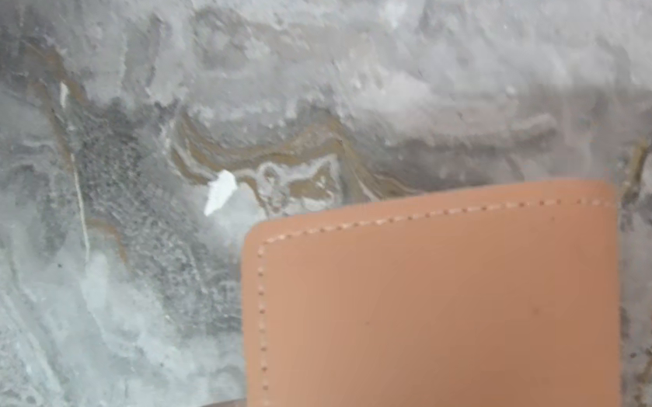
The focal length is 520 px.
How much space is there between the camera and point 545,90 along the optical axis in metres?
0.110

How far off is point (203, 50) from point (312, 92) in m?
0.035

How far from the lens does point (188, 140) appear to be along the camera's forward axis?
0.157 metres

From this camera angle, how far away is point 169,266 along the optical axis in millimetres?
158

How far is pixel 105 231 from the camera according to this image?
0.171 metres

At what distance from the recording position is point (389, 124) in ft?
0.419

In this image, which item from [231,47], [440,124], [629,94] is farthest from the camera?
[231,47]

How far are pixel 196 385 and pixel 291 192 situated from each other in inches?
2.28

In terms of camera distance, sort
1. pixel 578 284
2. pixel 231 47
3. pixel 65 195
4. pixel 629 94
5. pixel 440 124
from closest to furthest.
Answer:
1. pixel 578 284
2. pixel 629 94
3. pixel 440 124
4. pixel 231 47
5. pixel 65 195

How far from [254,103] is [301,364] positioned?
0.264ft

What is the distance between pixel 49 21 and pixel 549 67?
0.149m

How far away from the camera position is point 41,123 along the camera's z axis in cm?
18.6

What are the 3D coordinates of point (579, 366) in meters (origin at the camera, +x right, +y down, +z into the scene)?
(0.037, 0.023, 0.069)

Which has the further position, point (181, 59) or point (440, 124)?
point (181, 59)

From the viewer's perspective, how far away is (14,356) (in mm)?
188

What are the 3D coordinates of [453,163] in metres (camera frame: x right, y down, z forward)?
(0.030, -0.008, 0.119)

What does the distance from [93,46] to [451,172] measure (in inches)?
4.47

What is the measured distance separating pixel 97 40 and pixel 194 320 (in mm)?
81

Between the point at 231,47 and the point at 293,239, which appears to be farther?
the point at 231,47

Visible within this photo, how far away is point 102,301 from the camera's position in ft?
0.558

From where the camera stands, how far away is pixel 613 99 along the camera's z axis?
0.102 meters

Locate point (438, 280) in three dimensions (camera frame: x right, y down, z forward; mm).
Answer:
(17, 11, 78)
